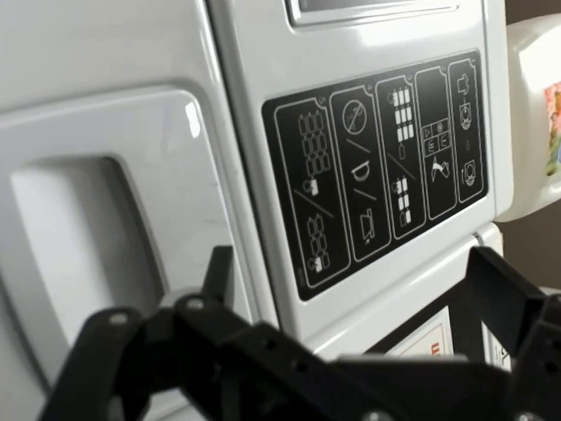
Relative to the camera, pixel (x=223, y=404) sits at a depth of 10 centimeters.
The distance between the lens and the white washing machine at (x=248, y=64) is 20 centimeters.
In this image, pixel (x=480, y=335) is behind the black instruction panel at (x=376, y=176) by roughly 14 centimeters.
